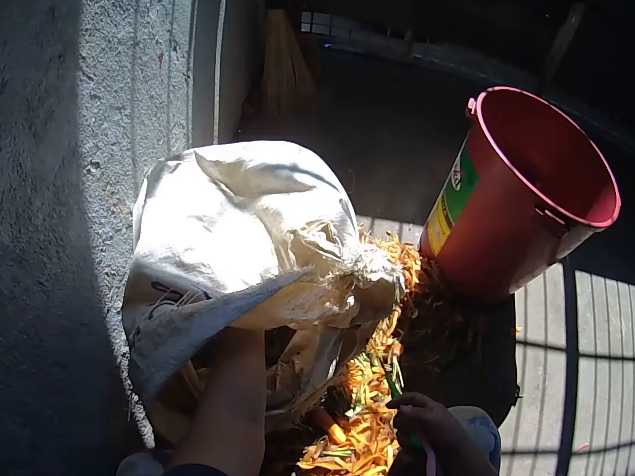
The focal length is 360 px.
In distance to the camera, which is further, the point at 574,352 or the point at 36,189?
the point at 574,352

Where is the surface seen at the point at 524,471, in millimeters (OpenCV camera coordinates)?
(658, 674, 768)

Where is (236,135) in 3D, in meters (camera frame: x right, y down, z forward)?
(-0.308, -0.408, 1.331)

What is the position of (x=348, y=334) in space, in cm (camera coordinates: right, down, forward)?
(6.0, 17.7, 63.9)

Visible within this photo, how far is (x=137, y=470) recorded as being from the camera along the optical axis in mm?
325

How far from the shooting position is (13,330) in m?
0.29

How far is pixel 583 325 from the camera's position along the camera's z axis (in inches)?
40.38

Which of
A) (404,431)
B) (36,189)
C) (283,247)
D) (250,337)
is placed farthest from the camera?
(283,247)

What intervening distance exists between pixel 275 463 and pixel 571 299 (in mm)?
1180

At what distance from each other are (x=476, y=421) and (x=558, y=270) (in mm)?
1033

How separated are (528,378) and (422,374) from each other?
39.2 centimetres

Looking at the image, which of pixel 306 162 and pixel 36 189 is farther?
pixel 306 162

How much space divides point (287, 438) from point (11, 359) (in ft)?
1.98

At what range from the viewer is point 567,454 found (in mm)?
786

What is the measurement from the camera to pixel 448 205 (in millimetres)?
897

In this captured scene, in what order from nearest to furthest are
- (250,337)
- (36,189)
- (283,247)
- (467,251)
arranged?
1. (36,189)
2. (250,337)
3. (283,247)
4. (467,251)

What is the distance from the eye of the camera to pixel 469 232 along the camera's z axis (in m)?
0.84

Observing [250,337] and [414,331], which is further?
[414,331]

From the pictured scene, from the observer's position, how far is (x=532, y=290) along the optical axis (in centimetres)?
108.2

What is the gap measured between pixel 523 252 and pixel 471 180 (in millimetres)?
236

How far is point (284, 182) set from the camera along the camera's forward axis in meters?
0.58

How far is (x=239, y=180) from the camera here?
1.979 ft

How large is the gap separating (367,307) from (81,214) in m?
0.48
